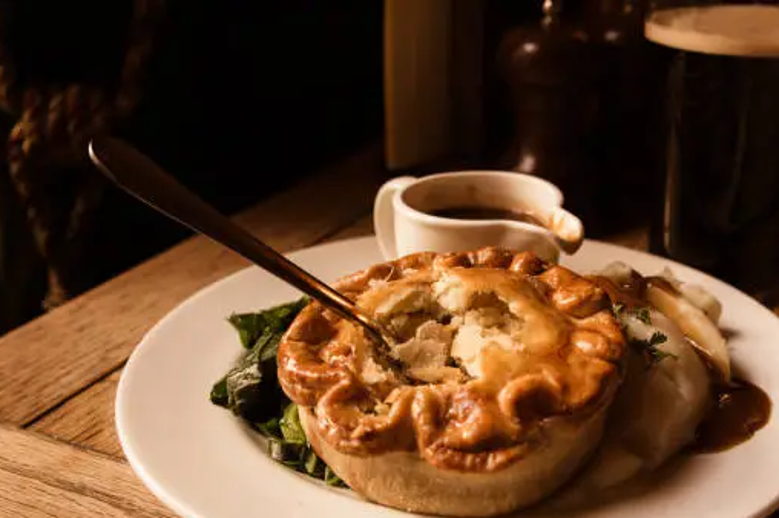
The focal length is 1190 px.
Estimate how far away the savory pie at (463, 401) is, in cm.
34.9
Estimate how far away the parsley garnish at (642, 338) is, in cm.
38.1
